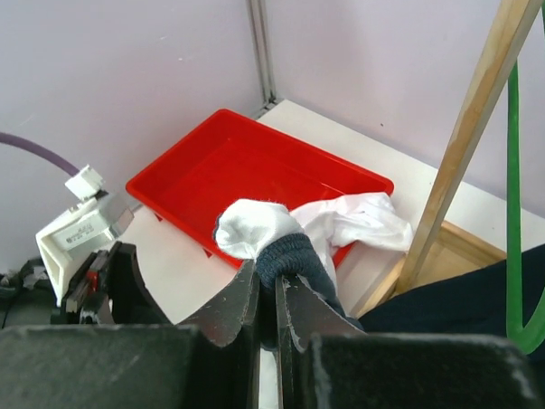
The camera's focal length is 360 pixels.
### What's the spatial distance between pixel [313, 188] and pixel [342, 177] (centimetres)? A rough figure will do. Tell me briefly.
Pixel [313, 188] and pixel [342, 177] are 7 cm apart.

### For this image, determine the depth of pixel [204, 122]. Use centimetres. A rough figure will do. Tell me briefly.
Pixel [204, 122] has a depth from the camera of 79 cm.

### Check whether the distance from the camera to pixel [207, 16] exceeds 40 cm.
yes

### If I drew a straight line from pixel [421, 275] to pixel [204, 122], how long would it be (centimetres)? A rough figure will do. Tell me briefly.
The distance separating pixel [421, 275] and pixel [204, 122] is roughly 54 cm.

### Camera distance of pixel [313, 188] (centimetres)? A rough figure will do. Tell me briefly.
Relative to the camera, pixel [313, 188] sits at a depth of 73 cm.

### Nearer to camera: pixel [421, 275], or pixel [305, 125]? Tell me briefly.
Of pixel [421, 275] and pixel [305, 125], the lower depth value goes to pixel [421, 275].

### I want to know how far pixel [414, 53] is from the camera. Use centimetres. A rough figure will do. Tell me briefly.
The range from the camera to pixel [414, 53] is 63 cm.

